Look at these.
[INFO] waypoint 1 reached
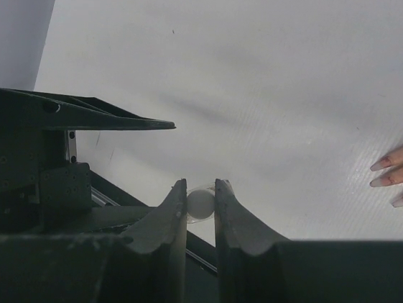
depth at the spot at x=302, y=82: 34.8 cm
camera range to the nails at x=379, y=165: 31.0 cm
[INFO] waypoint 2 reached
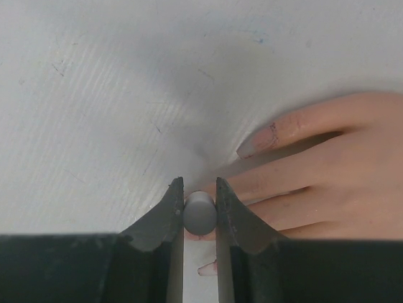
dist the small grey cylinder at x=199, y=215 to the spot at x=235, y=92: 8.0 cm
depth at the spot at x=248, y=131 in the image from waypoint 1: 38.2 cm
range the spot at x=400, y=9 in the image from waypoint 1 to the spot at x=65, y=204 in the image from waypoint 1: 38.3 cm
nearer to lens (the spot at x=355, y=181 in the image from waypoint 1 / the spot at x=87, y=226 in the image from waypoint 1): The spot at x=87, y=226 in the image from waypoint 1
